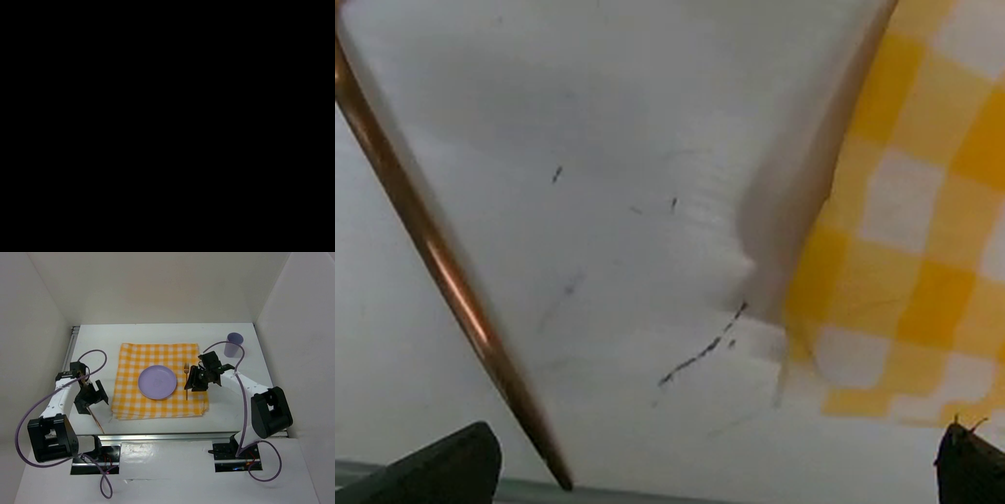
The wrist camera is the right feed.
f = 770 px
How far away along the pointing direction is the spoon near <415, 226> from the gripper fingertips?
Along the tool axis, the spoon near <415, 226> sits beyond the tool tip by 6.2 cm.
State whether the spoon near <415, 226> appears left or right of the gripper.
To grasp the spoon near <415, 226>, the jaws have to slide left.
